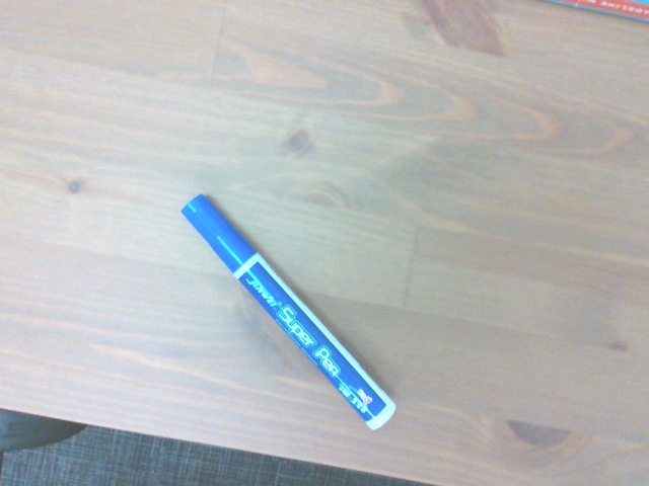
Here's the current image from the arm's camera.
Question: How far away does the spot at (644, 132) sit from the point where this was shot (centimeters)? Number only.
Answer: 32.6

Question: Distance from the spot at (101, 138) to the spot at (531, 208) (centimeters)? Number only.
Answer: 22.3

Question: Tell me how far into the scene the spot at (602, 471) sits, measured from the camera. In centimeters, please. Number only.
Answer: 32.8

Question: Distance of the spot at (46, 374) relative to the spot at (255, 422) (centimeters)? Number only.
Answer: 10.8

